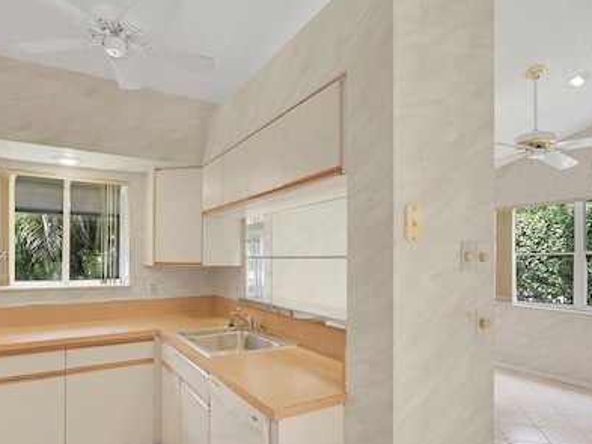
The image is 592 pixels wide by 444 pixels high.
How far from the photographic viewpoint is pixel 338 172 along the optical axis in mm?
1604

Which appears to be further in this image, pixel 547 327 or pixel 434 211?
pixel 547 327

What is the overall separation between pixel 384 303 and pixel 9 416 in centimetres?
234

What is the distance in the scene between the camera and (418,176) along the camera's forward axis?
1419 mm

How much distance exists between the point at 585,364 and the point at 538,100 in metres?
2.89

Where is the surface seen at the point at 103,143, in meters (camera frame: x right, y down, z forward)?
(-1.37, -0.54, 2.81)

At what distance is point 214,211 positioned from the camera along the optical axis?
2.90 meters

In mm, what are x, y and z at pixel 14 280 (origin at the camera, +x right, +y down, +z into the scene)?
(-2195, 469, 2975)

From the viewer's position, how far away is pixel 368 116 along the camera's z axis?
1452 millimetres

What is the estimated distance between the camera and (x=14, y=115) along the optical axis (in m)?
2.54

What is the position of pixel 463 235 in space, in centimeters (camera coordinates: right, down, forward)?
(68, 6, 156)

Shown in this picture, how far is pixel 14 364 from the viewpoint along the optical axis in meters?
2.23

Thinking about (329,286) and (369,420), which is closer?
(369,420)

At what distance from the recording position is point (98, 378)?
8.01ft

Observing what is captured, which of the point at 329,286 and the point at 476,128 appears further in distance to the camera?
the point at 329,286

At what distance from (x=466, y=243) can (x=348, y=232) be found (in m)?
0.49

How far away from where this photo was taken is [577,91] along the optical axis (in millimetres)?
3727

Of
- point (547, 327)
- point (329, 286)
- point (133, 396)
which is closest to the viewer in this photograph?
point (329, 286)

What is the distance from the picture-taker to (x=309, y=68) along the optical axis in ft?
6.16

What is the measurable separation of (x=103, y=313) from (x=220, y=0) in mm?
2469

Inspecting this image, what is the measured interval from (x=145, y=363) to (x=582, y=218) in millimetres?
4910

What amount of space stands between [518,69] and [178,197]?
9.71 ft

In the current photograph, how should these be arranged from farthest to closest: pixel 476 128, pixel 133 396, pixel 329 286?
1. pixel 133 396
2. pixel 329 286
3. pixel 476 128
